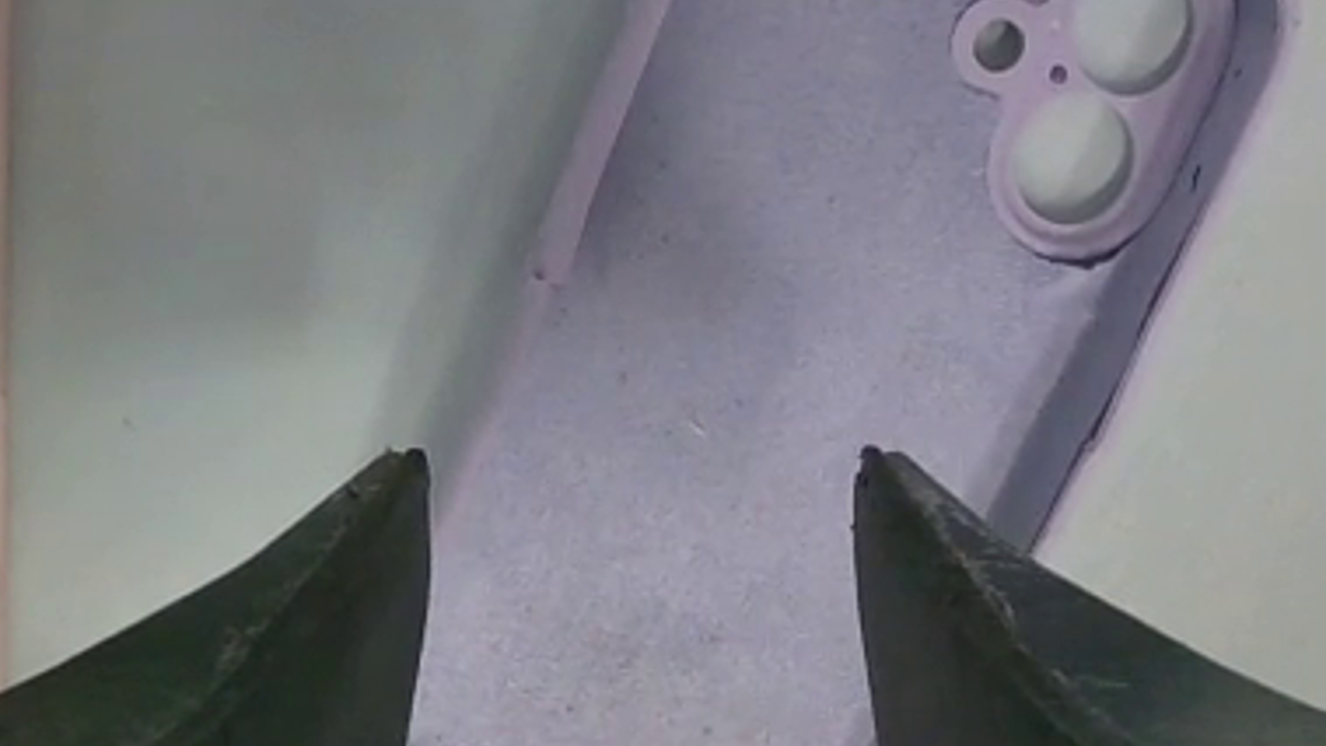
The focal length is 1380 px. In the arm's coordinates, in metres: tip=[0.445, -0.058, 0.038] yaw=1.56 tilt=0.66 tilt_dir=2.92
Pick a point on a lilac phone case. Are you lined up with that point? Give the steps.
Lilac phone case: pixel (788, 278)
Where the gripper would land if it went straight down: (609, 401)
Offset right in the picture ≈ 0.023 m
Offset up in the picture ≈ 0.015 m
Picture right, in the arm's axes = (cos(yaw), sin(yaw)) = (cos(1.56), sin(1.56)) = (0.011, 1.000)
Picture up, in the arm's axes = (-sin(yaw), cos(yaw)) = (-1.000, 0.011)
Move = offset right × picture right + offset up × picture up = 0.023 × (0.011, 1.000) + 0.015 × (-1.000, 0.011) = (-0.015, 0.023) m
Target = tip + move = (0.445, -0.058) + (-0.015, 0.023) = (0.430, -0.035) m
Length of the move = √((-0.015)² + 0.023²) = 0.027 m
Lined up (within 0.02 m)? 0.027 ≥ 0.02, so no
